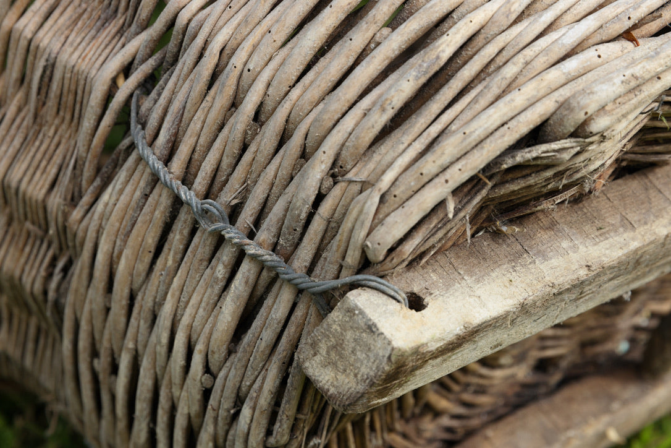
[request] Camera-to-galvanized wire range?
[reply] approx. 36.8 cm
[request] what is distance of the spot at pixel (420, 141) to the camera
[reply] approx. 34.4 cm
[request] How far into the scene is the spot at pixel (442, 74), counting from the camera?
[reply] approx. 36.0 cm
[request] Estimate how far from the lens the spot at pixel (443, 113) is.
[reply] approx. 34.9 cm
